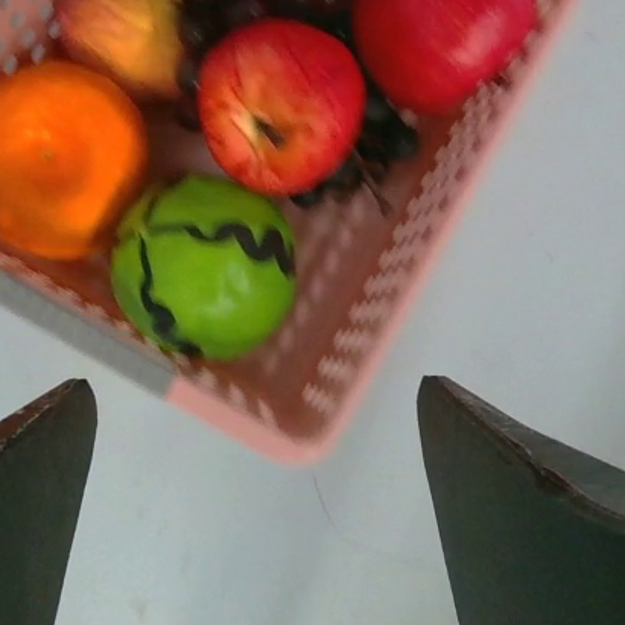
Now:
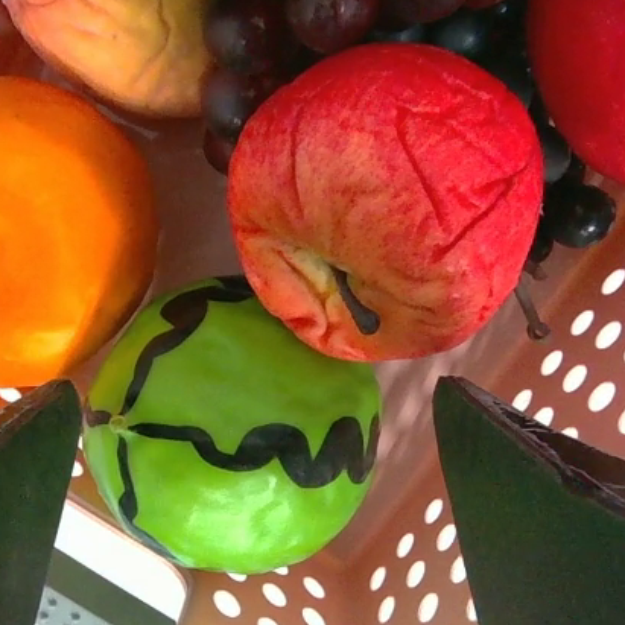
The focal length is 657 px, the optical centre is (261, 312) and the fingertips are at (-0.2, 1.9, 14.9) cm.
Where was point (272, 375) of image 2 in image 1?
[229, 199]
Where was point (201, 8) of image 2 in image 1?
[174, 20]
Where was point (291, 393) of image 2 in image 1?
[241, 207]
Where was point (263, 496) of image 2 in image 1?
[230, 266]
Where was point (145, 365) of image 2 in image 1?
[154, 201]
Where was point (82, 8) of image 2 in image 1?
[111, 18]
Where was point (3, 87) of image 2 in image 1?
[62, 64]
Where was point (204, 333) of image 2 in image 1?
[188, 184]
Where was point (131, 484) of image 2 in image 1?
[149, 268]
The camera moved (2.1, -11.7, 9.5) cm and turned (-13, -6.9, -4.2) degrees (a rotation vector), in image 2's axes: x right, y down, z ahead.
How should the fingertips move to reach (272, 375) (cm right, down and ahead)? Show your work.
In image 1: (229, 199)
Lens distortion: small
Corrected for the turn = (229, 199) rotated by (13, 6.9, 4.2) degrees = (324, 37)
Shift in y = 37 - 375 = -338 px
Pixels from centre = 37 - 312 = -275 px
Depth = (focal length * move down - pixels from centre * move ahead) / shift = (657 * (-11.7) - (-275) * 9.5) / (-338) = (-7686.9 - (-2612.5)) / (-338) = -5074.4 / (-338) = 15.0 cm
Right of the camera = (x - centre x) * depth / focal length = (272 - 261) * 15.0 / 657 = 0.3 cm
Down from the camera = (y - centre y) * depth / focal length = (375 - 312) * 15.0 / 657 = 1.4 cm
From the fingertips = (right, down, depth) - fingertips = (0.3, 1.4, 15.0) - (-0.2, 1.9, 14.9) = (0.5, -0.5, 0.1) cm
Between the fingers? yes
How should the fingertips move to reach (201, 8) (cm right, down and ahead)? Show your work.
In image 1: (174, 20)
Lens distortion: small
Corrected for the turn = (174, 20) rotated by (13, 6.9, 4.2) degrees = (278, -183)
Shift in y = -183 - 8 = -191 px
Pixels from centre = -183 - 312 = -495 px
Depth = (focal length * move down - pixels from centre * move ahead) / shift = (657 * (-11.7) - (-495) * 9.5) / (-191) = (-7686.9 - (-4702.5)) / (-191) = -2984.4 / (-191) = 15.6 cm
Right of the camera = (x - centre x) * depth / focal length = (201 - 261) * 15.6 / 657 = -1.4 cm
Down from the camera = (y - centre y) * depth / focal length = (8 - 312) * 15.6 / 657 = -7.2 cm
From the fingertips = (right, down, depth) - fingertips = (-1.4, -7.2, 15.6) - (-0.2, 1.9, 14.9) = (-1.2, -9.1, 0.7) cm
Between the fingers? no
